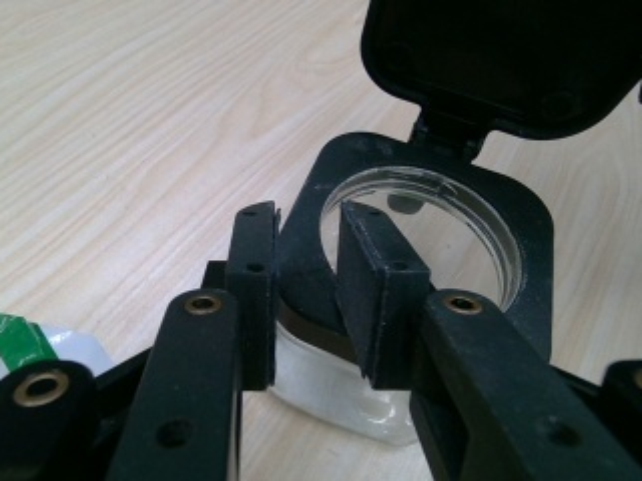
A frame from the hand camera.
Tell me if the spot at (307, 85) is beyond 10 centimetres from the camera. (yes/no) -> Yes.
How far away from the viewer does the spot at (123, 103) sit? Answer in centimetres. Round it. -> 26 centimetres.
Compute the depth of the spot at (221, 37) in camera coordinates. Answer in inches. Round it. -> 12 inches.
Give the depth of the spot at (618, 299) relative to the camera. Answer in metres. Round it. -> 0.23 metres.
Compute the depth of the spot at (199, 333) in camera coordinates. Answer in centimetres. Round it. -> 7 centimetres.
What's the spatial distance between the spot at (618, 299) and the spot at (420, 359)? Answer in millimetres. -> 200 millimetres.
